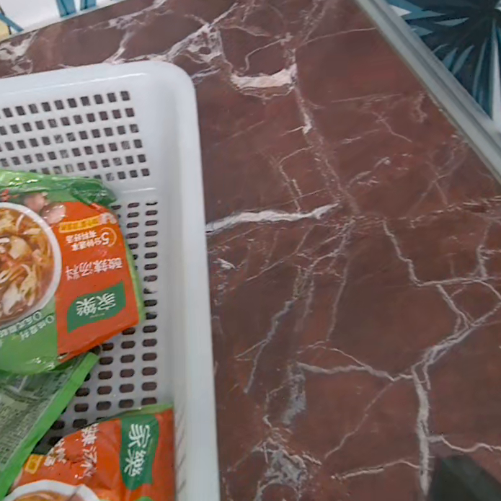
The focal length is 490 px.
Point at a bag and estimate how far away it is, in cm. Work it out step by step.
Location: (24, 280)
Opposite edges: (17, 372), (37, 174)
Span in pixels = √((37 − 17)² + (372 − 174)²) = 199 px
Real span ≈ 15.3 cm
Distance = focal length × real span / span in pixels = 490 × 15.3 / 199 = 37.7 cm
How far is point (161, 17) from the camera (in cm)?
55.8
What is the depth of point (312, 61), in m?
0.485
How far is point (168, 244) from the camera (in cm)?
39.4
